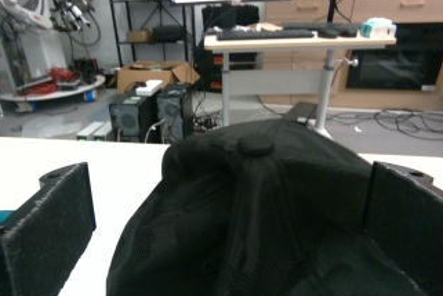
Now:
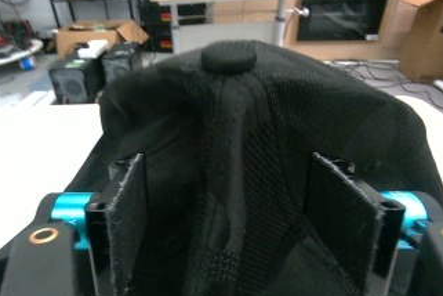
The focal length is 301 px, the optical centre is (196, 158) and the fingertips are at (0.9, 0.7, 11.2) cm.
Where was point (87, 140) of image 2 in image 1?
[139, 173]
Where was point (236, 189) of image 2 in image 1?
[253, 231]
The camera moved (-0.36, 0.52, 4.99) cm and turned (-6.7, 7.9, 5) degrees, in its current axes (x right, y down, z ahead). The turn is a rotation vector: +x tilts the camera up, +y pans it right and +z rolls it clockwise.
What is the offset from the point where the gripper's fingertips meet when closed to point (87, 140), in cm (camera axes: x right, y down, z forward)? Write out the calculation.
In image 1: (139, 173)
Lens distortion: small
With the camera's turn undone = (139, 173) rotated by (6.7, -7.9, -5) degrees = (95, 145)
Parallax in x = 95 - 87 = 8 px, too small to triangulate
Depth: about 30.4 cm
Right of the camera = (x - centre x) * depth / focal length = (87 - 196) * 30.4 / 301 = -11.0 cm
Down from the camera = (y - centre y) * depth / focal length = (140 - 158) * 30.4 / 301 = -1.8 cm
Offset = (right, down, depth) - fingertips = (-11.0, -1.8, 30.4) - (0.9, 0.7, 11.2) = (-11.9, -2.5, 19.2) cm
Is that point where the fingertips would close? no
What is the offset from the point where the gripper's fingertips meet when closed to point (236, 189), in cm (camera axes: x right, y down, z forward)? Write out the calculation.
In image 1: (253, 231)
Lens distortion: small
With the camera's turn undone = (253, 231) rotated by (6.7, -7.9, -5) degrees = (215, 190)
Parallax in x = 215 - 236 = -21 px
Pixels from centre = 215 - 196 = 19 px
Depth = (focal length * move right - pixels from centre * move ahead) / parallax = (301 * (-0.36) - 19 * 4.99) / (-21) = (-108.36 - 94.81) / (-21) = -203.17 / (-21) = 9.7 cm
Right of the camera = (x - centre x) * depth / focal length = (236 - 196) * 9.7 / 301 = 1.3 cm
Down from the camera = (y - centre y) * depth / focal length = (189 - 158) * 9.7 / 301 = 1.0 cm
Offset = (right, down, depth) - fingertips = (1.3, 1.0, 9.7) - (0.9, 0.7, 11.2) = (0.4, 0.3, -1.5) cm
Is that point where the fingertips would close? yes
